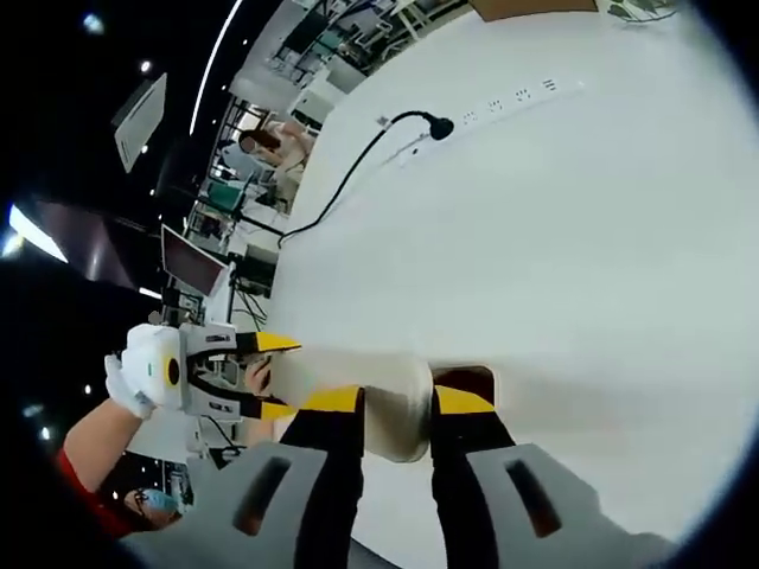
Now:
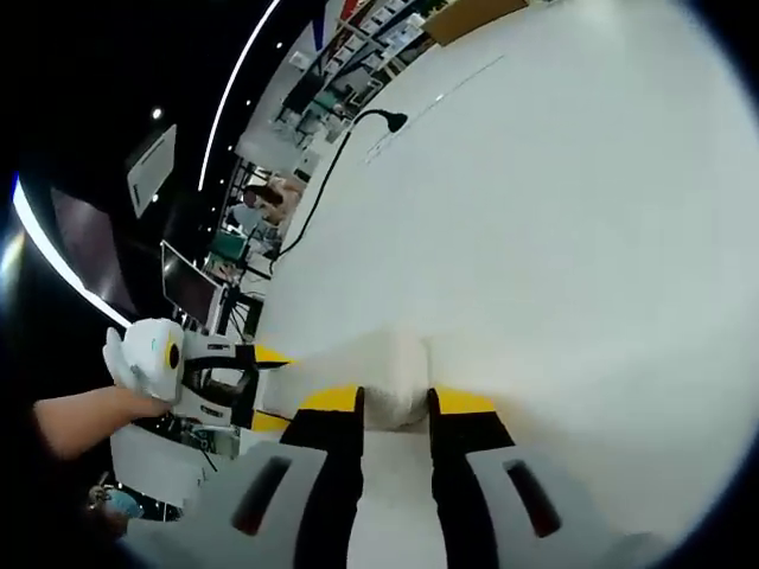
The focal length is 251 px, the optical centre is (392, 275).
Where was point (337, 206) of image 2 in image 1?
[363, 209]
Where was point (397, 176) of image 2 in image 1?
[445, 216]
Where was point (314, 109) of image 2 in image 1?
[316, 49]
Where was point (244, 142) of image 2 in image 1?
[239, 80]
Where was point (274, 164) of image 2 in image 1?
[270, 103]
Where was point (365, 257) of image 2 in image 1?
[410, 307]
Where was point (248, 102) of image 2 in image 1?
[244, 42]
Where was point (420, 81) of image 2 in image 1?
[458, 63]
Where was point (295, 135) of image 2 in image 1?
[294, 73]
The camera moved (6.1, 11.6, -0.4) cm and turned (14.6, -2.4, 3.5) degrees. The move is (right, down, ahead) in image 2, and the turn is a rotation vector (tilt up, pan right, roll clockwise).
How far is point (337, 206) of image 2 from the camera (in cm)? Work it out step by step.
Same point in image 1: (363, 209)
Lens distortion: small
Without the rotation = (363, 209) rotated by (-14.6, 2.4, -3.5) degrees = (373, 276)
Parallax in y = 276 - 206 = 70 px
Pixels from centre = 276 - 275 = 1 px
Depth = (focal length * move down - pixels from centre * move ahead) / parallax = (251 * 11.6 - 1 * (-0.4)) / 70 = (2911.6 - (-0.4)) / 70 = 2912 / 70 = 41.6 cm
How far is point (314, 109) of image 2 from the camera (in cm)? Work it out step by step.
Same point in image 1: (316, 49)
Lens distortion: too large to triangulate
Depth by eye ~ 329.1 cm
